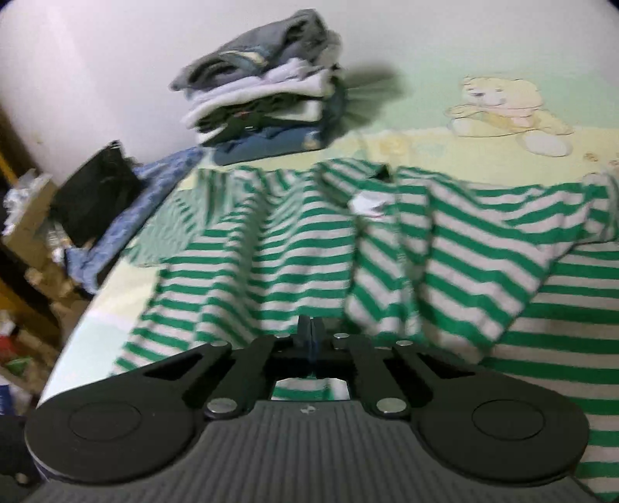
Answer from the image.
### How far from the camera would you say the black bag located at (96, 194) is? Tell me briefly.
52.1 cm from the camera.

### how far away is the point at (144, 216) from the camera in this shot
Answer in a sentence.
It's about 53.7 cm away.

### How far is the blue patterned cloth located at (147, 204) located from the bed located at (425, 155)? Tell me briefly.
Close to 54.9 cm.

